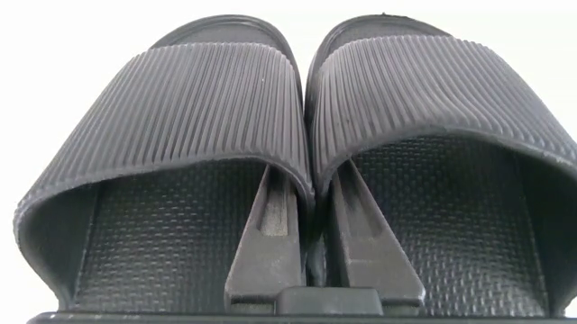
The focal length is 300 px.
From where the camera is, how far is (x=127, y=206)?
0.12 metres

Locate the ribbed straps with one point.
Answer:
[203,99]
